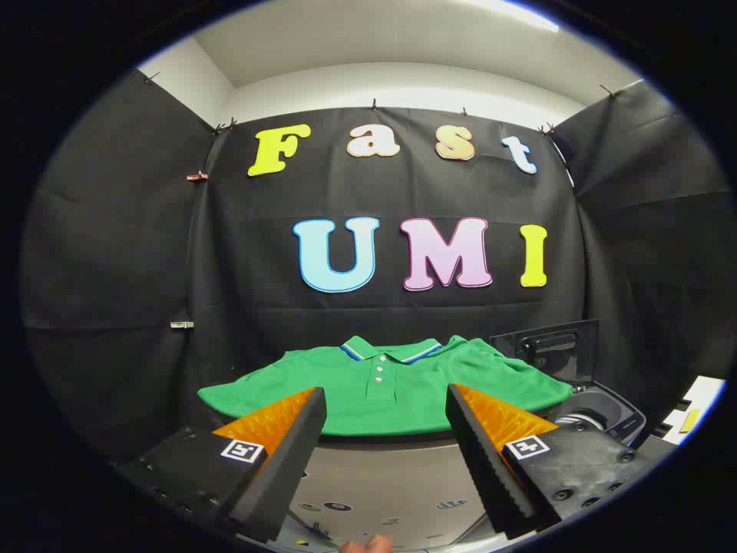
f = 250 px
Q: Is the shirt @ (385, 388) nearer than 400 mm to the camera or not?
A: Yes
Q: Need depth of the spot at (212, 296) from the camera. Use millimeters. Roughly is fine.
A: 907 mm
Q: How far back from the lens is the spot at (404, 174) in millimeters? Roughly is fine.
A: 952 mm
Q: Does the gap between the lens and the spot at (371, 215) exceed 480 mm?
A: Yes
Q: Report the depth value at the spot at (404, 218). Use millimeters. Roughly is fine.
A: 947 mm
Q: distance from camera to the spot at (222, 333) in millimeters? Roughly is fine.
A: 914 mm
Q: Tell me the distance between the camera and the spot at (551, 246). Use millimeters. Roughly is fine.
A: 910 mm
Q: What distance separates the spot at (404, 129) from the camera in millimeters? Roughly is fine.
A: 963 mm
